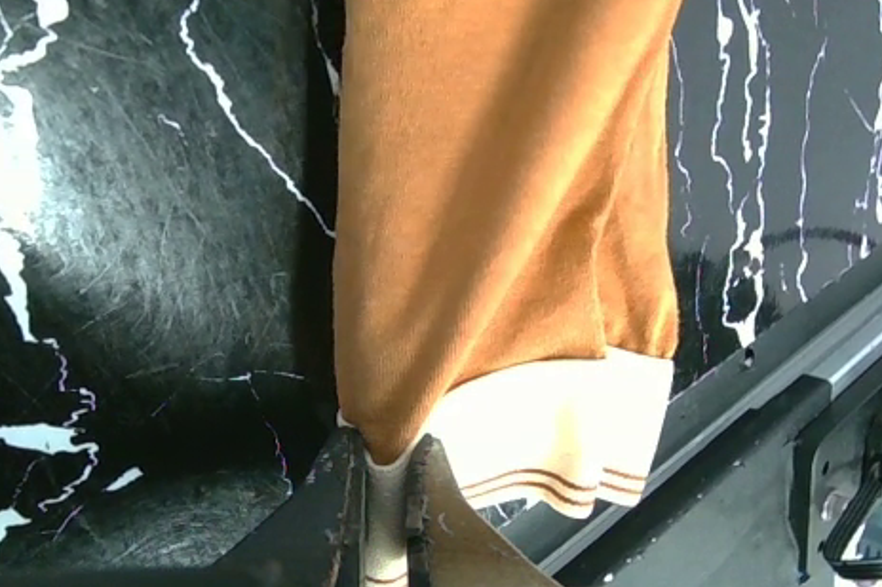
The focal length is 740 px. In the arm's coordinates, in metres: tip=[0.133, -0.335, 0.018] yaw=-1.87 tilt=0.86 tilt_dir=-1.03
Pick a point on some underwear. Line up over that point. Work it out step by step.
Underwear: pixel (514, 181)
Where the gripper would land: (361, 437)
Gap right in the picture ≈ 0.013 m
Gap up in the picture ≈ 0.054 m
Picture right, in the arm's axes = (cos(yaw), sin(yaw)) = (cos(-1.87), sin(-1.87)) = (-0.295, -0.956)
Picture up, in the arm's axes = (-sin(yaw), cos(yaw)) = (0.956, -0.295)
Move = gap right * picture right + gap up * picture up = 0.013 * (-0.295, -0.956) + 0.054 * (0.956, -0.295) = (0.048, -0.028) m
New position = tip + move = (0.133, -0.335) + (0.048, -0.028) = (0.181, -0.363) m
Length of the move = sqrt(0.048^2 + (-0.028)^2) = 0.056 m
Lined up before moving (within 0.02 m)? 0.056 >= 0.02, so no
